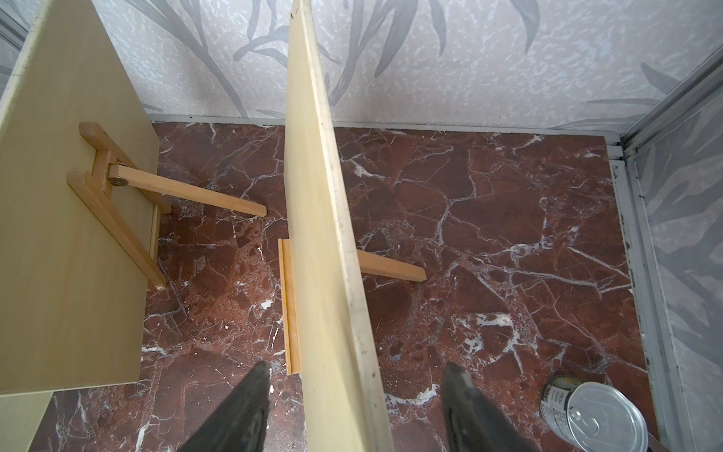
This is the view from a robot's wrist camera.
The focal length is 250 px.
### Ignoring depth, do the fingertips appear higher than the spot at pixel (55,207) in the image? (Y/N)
N

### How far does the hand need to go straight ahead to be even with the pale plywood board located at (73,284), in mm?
157 millimetres

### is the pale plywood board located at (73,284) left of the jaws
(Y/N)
Y

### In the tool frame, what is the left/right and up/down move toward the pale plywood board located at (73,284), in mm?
left by 309 millimetres, down by 89 millimetres

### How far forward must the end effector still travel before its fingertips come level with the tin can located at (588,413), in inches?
4.3 inches

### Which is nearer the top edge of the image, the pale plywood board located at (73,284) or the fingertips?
the pale plywood board located at (73,284)

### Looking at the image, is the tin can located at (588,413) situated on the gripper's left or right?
right

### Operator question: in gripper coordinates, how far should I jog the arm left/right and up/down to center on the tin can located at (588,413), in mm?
right by 267 millimetres, down by 218 millimetres

